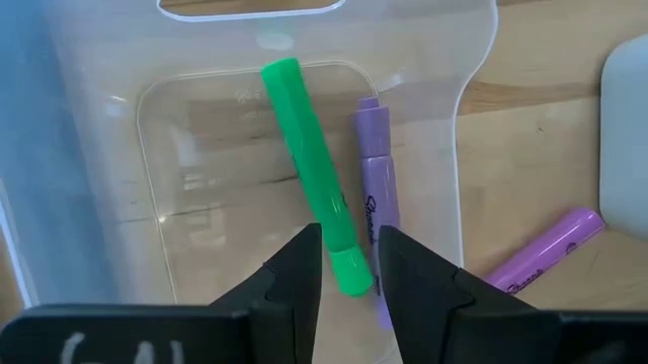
> Report the depth value at the spot at pixel column 485, row 290. I need it in centimeters. A rough figure will do.
around 6 cm
> What is the depth value of the spot at pixel column 161, row 107? I need it in centimeters. A rough figure will do.
around 15 cm
> What is the distance between the camera and the spot at pixel column 393, row 81? I need it in centimeters. A rough figure will do.
around 17 cm
> distance the spot at pixel column 194, row 188 and the spot at pixel column 485, row 290
I need it in centimeters. A rough figure will do.
around 14 cm
> Tell me which of the spot at pixel column 117, row 192 and the spot at pixel column 443, row 226 sits nearer to the lens.
the spot at pixel column 117, row 192
> For this image, determine the depth of the spot at pixel column 116, row 237. I need it in centimeters. A rough figure will do.
around 15 cm
> distance from camera to the spot at pixel column 194, row 188? I need it in centimeters. A rough figure will do.
around 16 cm
